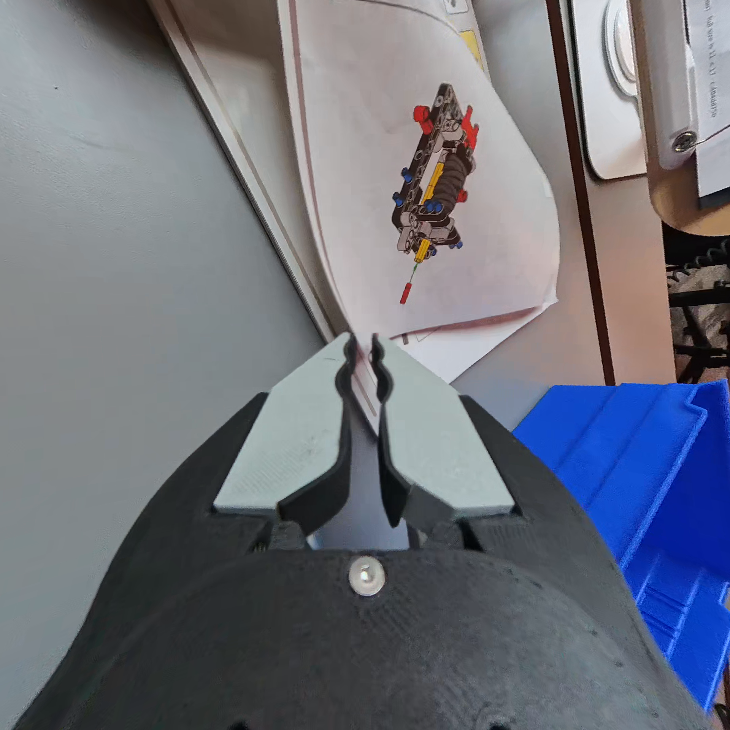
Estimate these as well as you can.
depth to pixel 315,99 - 13.3cm
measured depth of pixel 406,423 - 8.6cm
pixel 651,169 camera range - 23.0cm
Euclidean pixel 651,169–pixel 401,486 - 31.5cm
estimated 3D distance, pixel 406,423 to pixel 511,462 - 2.7cm
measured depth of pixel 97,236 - 12.0cm
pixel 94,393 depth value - 12.2cm
